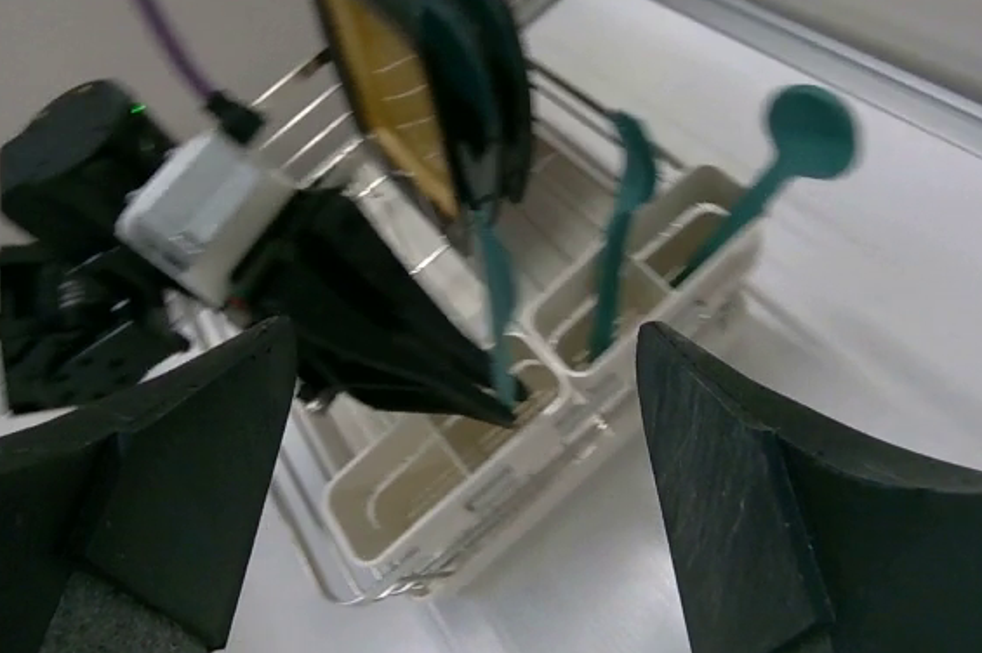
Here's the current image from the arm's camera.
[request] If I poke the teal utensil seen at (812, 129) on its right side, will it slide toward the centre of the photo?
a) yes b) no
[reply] a) yes
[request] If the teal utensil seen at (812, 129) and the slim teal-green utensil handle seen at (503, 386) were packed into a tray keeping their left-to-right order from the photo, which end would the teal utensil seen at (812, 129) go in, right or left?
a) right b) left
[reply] a) right
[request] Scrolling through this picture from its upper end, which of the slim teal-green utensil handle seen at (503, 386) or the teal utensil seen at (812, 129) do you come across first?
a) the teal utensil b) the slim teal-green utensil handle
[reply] a) the teal utensil
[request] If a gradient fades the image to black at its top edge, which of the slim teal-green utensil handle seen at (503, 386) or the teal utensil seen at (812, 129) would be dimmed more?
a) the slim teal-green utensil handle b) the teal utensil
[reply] b) the teal utensil
